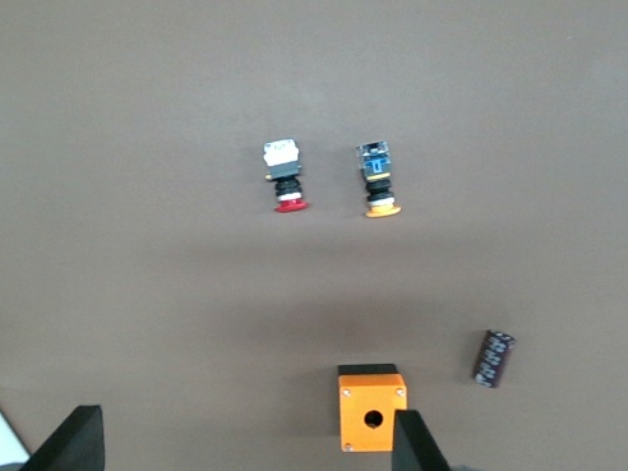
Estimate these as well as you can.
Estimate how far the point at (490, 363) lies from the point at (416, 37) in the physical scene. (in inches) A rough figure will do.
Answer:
about 15 inches
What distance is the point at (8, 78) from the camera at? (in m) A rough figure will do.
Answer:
about 0.55 metres
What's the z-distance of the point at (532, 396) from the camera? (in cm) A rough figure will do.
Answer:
about 61 centimetres
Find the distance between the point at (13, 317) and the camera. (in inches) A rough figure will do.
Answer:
about 23 inches
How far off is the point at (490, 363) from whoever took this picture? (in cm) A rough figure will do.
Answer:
about 58 centimetres
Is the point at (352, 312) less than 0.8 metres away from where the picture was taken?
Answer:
yes
